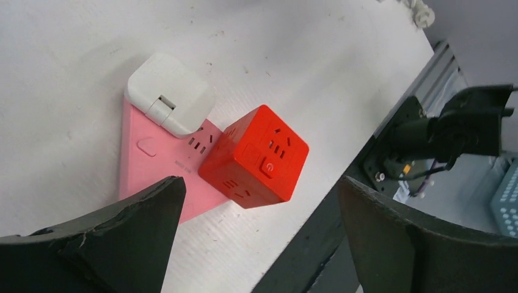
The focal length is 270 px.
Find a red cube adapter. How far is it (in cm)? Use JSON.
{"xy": [250, 167], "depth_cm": 18.7}
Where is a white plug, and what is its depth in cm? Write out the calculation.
Location: (168, 91)
Edge pixels: (137, 69), (205, 119)
Span in the image = sqrt((205 - 137)**2 + (119 - 69)**2) = 84 px
Real span ~ 6.5 cm
Depth = focal length * real span / span in the image = 270 * 6.5 / 84 = 20.9 cm
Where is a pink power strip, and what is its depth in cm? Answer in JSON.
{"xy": [159, 155], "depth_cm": 21.2}
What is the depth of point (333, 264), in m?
0.317
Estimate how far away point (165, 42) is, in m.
0.264
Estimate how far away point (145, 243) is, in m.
0.102
